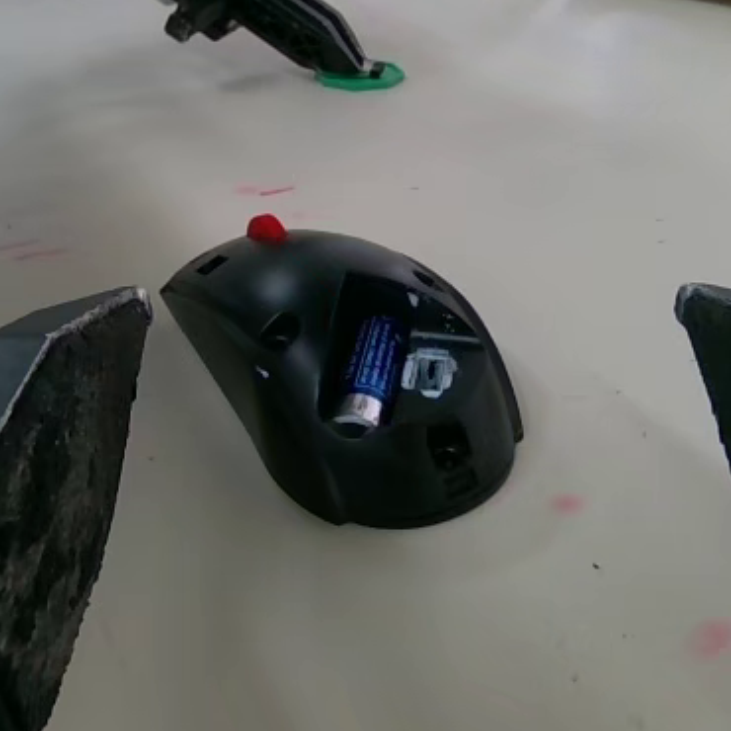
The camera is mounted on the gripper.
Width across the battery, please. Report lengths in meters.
0.011 metres

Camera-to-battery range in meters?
0.175 metres

